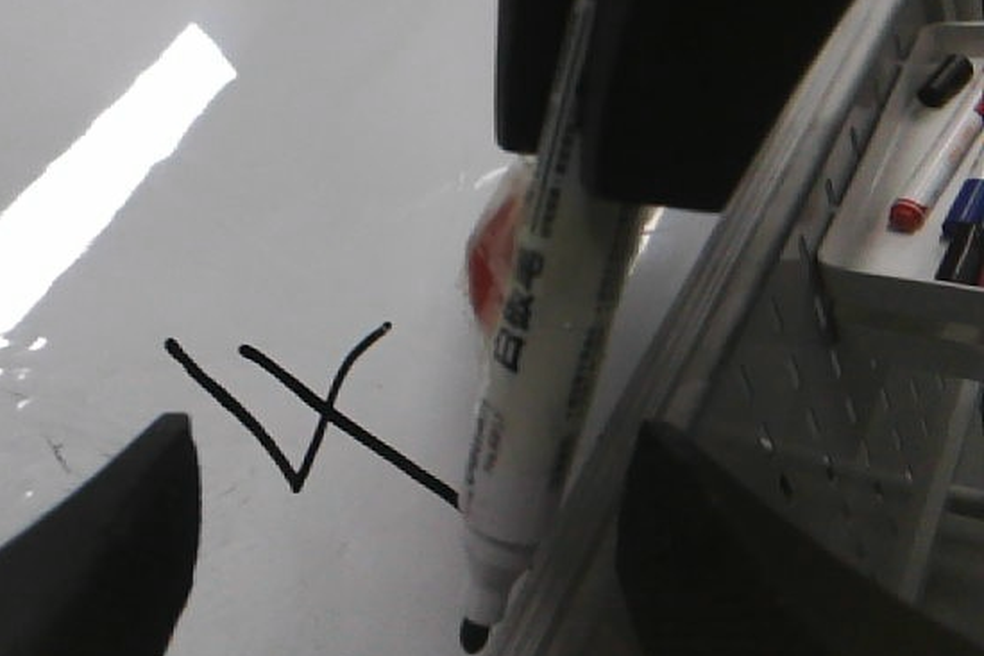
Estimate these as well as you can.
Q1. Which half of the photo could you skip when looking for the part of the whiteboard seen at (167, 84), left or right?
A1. Right.

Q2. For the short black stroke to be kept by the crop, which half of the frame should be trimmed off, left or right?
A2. Right.

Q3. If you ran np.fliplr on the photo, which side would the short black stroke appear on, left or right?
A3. Right.

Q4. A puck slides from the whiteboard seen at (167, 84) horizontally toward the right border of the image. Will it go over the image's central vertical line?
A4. Yes.

